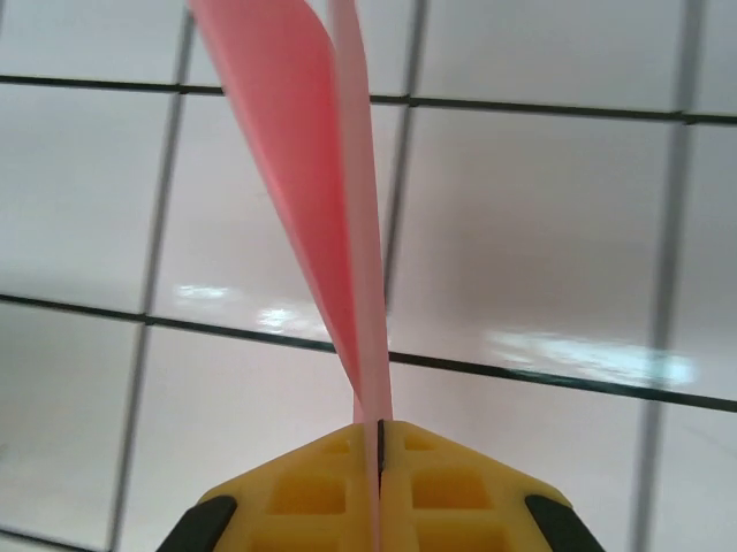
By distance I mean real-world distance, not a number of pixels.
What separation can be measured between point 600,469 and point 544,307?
61 millimetres

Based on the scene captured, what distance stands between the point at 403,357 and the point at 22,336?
170 millimetres

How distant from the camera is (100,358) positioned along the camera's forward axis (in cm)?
19.4

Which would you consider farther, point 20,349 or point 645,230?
point 20,349

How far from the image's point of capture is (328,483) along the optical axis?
0.070 m

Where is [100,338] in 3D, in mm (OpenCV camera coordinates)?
(-115, 25, 194)

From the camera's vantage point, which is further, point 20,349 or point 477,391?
point 20,349

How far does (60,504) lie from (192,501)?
6.1 centimetres

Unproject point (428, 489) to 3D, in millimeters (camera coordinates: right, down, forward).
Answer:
(9, 32, 70)

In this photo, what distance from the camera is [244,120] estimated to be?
0.176 m

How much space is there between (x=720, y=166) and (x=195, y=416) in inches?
8.67

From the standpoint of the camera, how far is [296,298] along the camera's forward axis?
7.15 inches

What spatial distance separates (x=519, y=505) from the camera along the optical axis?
0.198 ft

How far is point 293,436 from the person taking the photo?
0.587 ft

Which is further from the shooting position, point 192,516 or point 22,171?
point 22,171

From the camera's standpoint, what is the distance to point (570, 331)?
165 mm

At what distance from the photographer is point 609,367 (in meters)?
0.162
